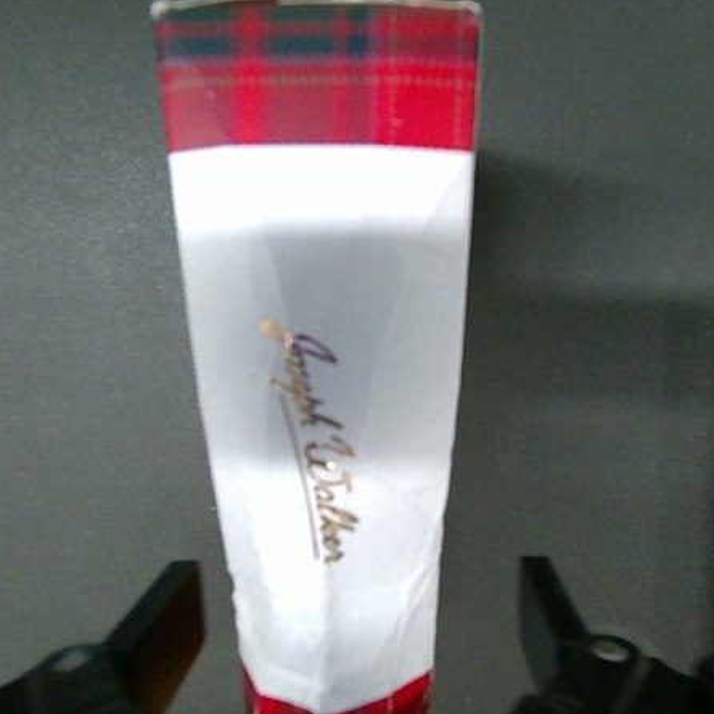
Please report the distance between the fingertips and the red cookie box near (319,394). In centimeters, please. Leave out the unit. 9.4
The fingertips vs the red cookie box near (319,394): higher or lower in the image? lower
